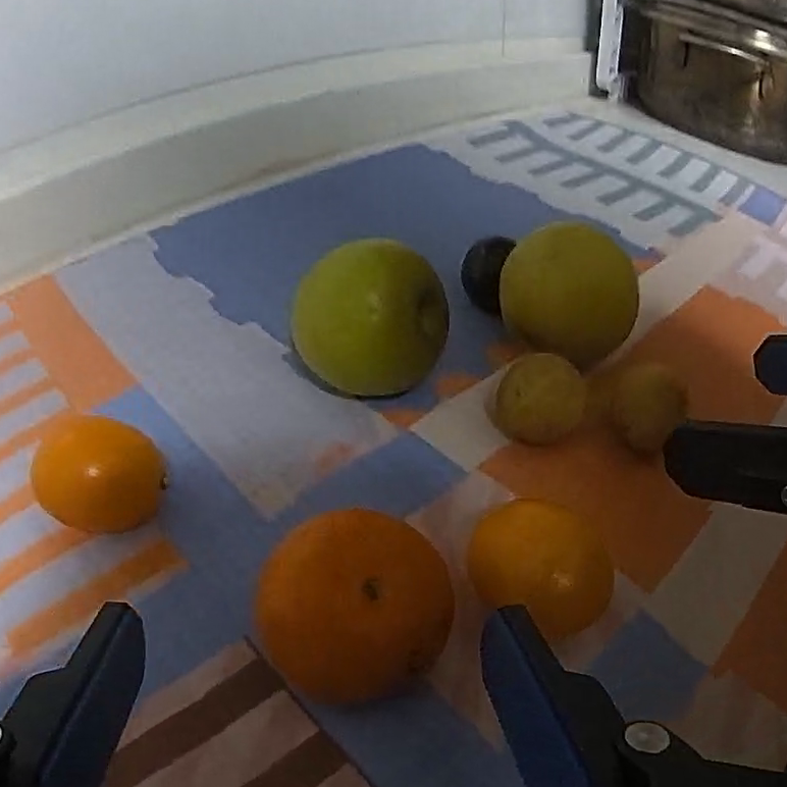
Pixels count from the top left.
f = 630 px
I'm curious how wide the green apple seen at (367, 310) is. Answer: Around 4.8 centimetres across.
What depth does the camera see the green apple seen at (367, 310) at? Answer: Looks like 17.2 centimetres.
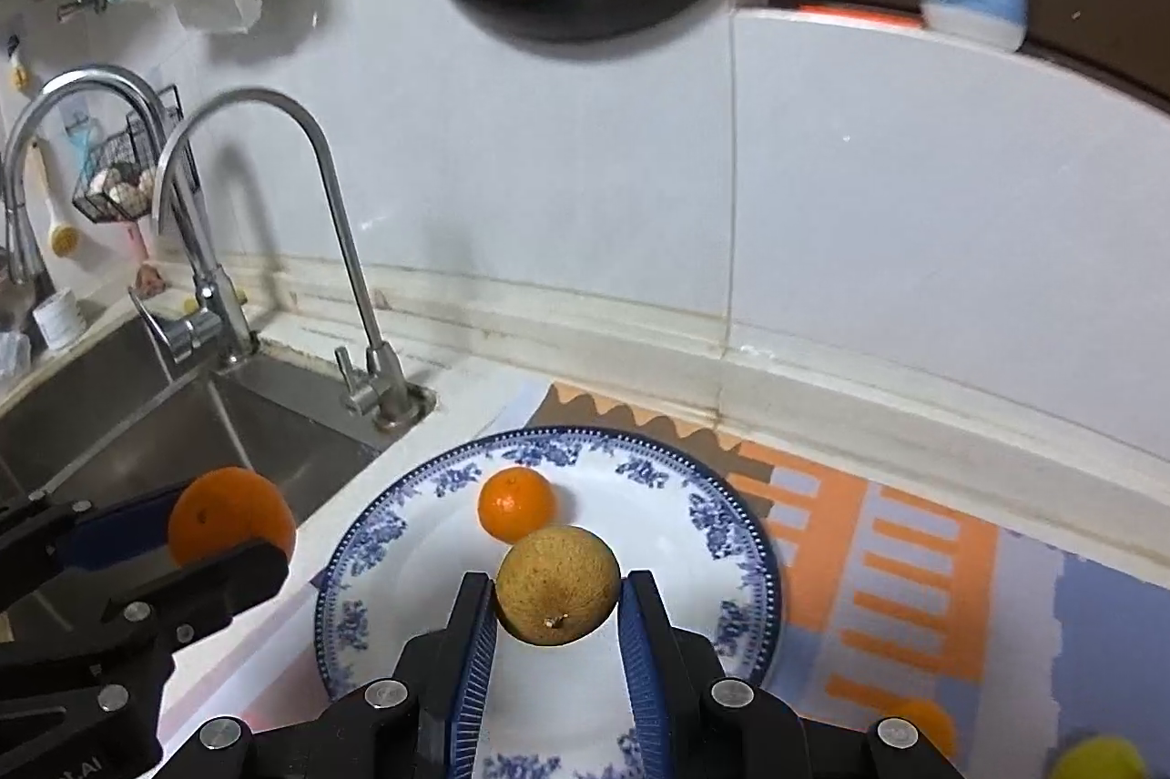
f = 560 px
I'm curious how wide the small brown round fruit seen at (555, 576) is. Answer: Around 2.6 centimetres across.
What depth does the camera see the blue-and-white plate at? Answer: Looks like 19.3 centimetres.
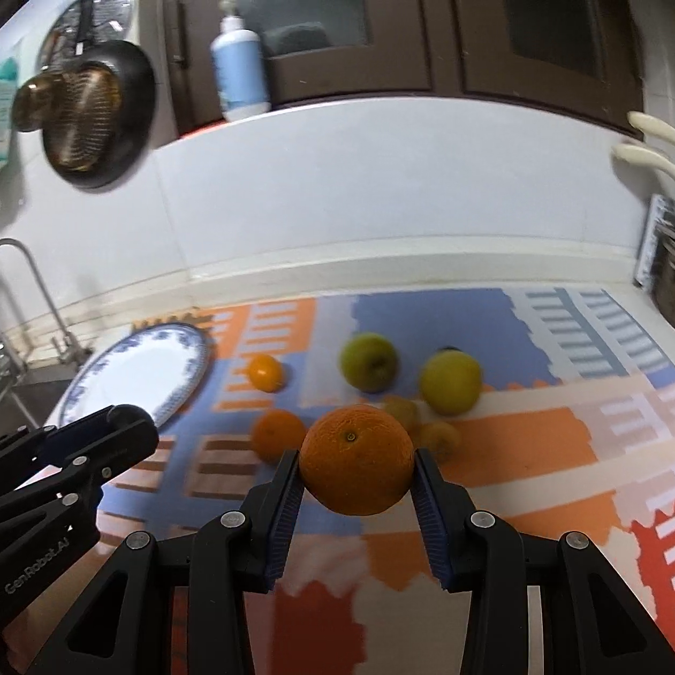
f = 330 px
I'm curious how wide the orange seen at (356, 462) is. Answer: Around 3.6 centimetres across.
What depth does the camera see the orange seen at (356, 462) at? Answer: Looks like 9.6 centimetres.
